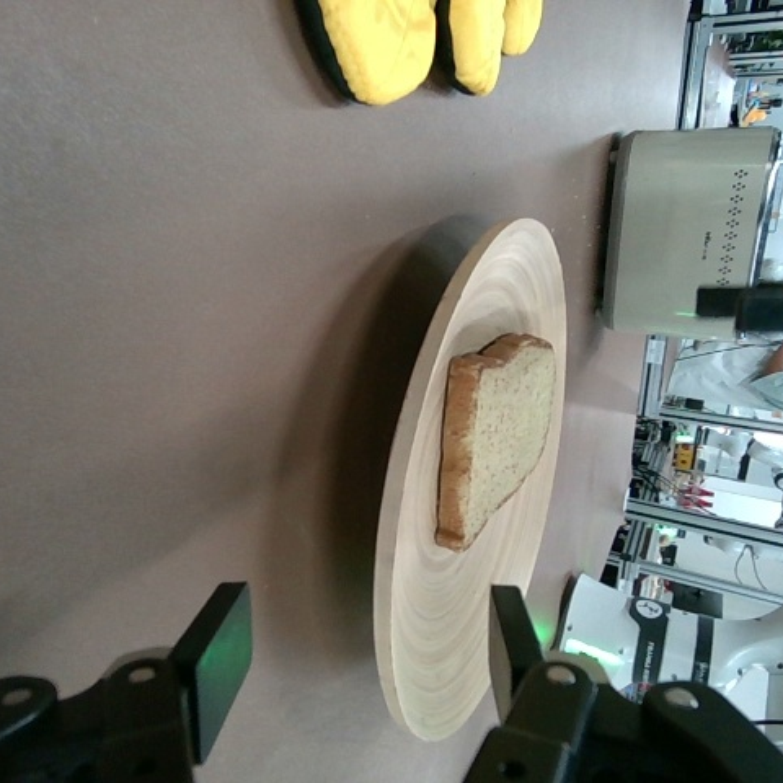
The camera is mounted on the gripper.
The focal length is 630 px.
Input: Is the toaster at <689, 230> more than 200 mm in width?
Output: No.
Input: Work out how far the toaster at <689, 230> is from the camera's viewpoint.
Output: 731 mm.
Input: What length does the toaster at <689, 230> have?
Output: 240 mm.
